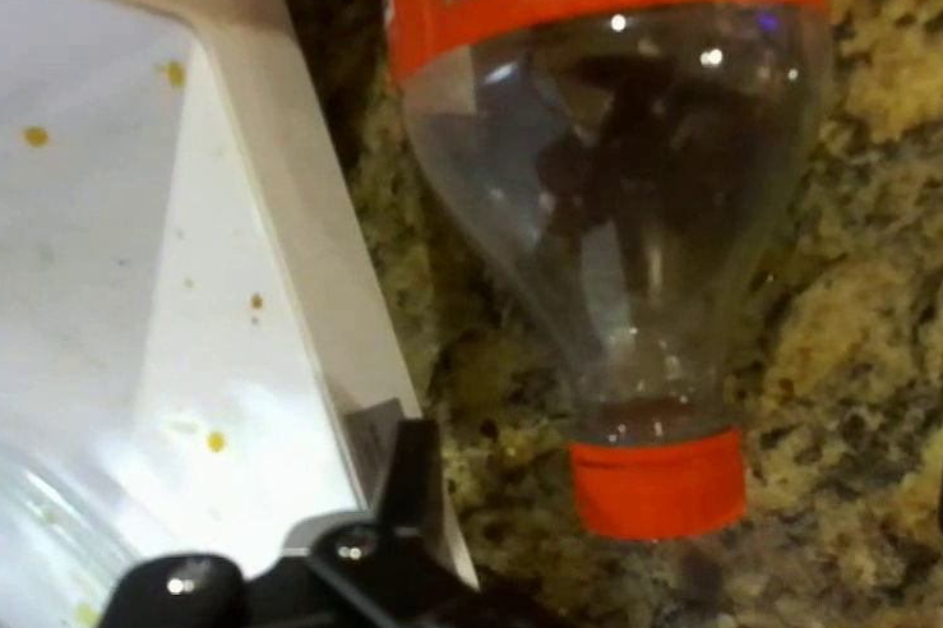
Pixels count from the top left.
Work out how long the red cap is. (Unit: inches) 1.1 inches
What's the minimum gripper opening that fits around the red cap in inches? 0.6 inches
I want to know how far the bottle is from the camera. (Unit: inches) 4.9 inches
